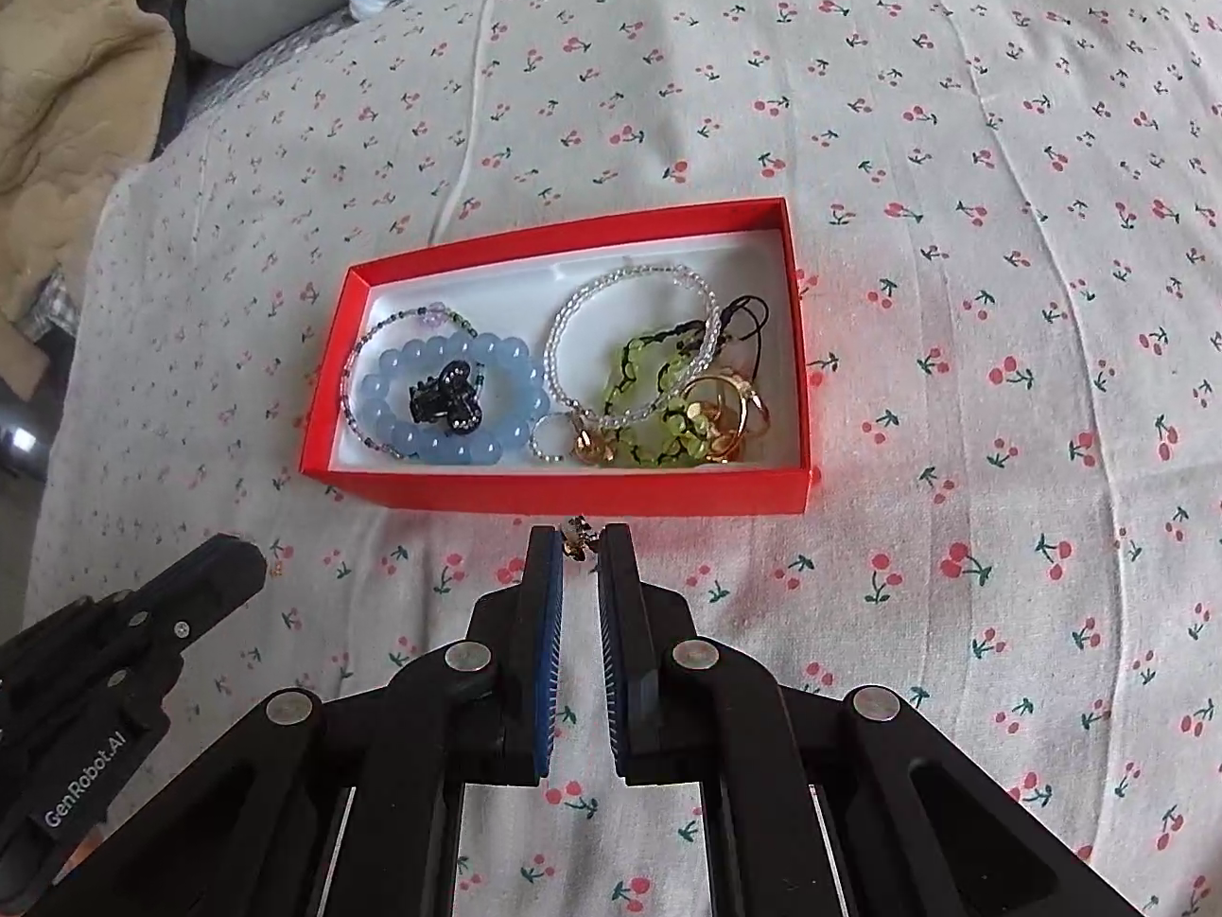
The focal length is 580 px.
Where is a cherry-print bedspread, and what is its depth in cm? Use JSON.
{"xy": [1054, 170], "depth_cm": 20.1}
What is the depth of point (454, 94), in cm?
33.7
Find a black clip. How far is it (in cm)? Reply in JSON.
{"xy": [445, 396], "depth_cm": 19.6}
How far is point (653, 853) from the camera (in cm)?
14.6
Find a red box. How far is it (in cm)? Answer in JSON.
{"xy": [413, 486], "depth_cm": 20.0}
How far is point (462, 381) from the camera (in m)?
0.202
